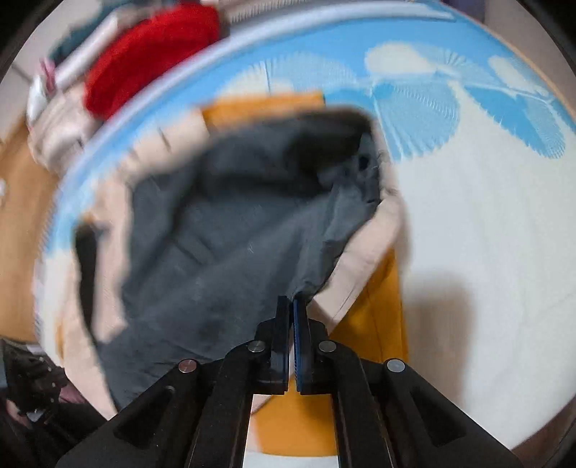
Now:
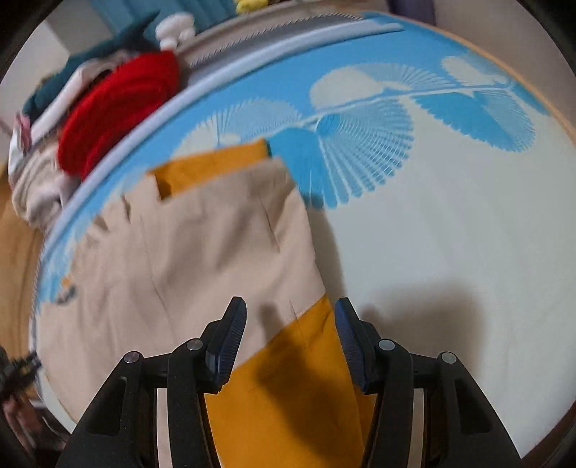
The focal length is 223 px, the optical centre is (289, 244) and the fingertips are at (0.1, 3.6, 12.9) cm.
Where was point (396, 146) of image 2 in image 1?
[444, 123]
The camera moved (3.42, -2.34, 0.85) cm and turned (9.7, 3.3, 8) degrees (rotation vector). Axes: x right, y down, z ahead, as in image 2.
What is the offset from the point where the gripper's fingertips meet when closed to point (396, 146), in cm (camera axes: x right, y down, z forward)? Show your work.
Same point in image 1: (444, 123)
Lens distortion: too large to triangulate
Estimated depth ≈ 21.4 cm
Right of the camera ≈ 12.2 cm
Down from the camera ≈ -11.1 cm
From the fingertips = (right, down, depth) − fingertips = (12.2, -11.1, 21.4) − (0.1, 3.6, 12.9) = (12.1, -14.7, 8.5) cm
Would closing now pinch that exact spot? no
